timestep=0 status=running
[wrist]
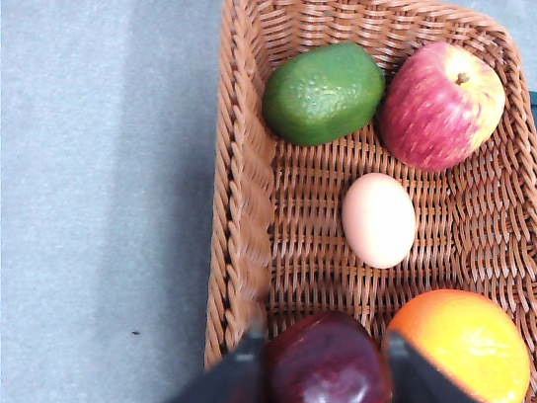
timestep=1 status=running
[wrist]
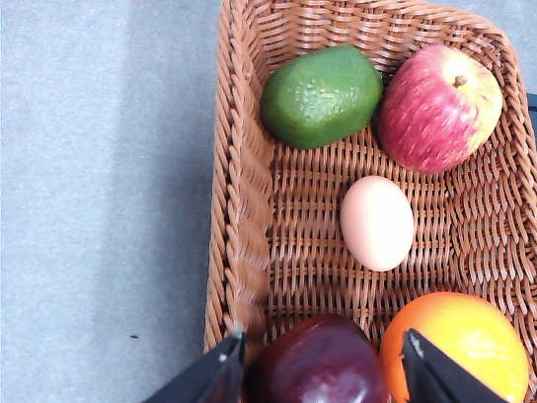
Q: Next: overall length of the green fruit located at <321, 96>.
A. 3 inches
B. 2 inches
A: A
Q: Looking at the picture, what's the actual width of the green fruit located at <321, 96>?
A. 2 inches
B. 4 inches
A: A
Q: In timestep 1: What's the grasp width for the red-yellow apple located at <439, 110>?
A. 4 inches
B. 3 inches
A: B
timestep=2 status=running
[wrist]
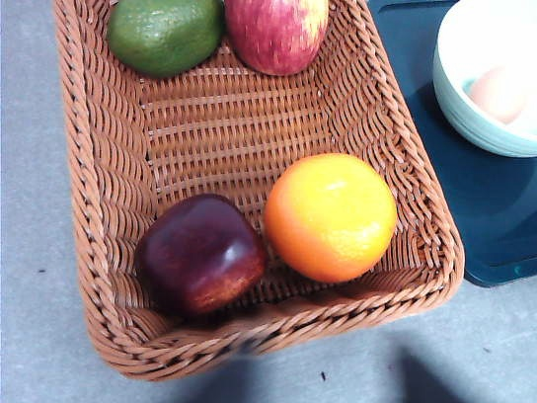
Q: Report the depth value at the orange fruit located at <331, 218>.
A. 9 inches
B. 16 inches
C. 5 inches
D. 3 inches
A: A
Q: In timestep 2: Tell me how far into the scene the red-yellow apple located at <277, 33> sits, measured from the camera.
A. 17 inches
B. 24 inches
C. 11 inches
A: C
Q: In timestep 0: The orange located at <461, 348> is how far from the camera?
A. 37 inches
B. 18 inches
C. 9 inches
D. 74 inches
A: C
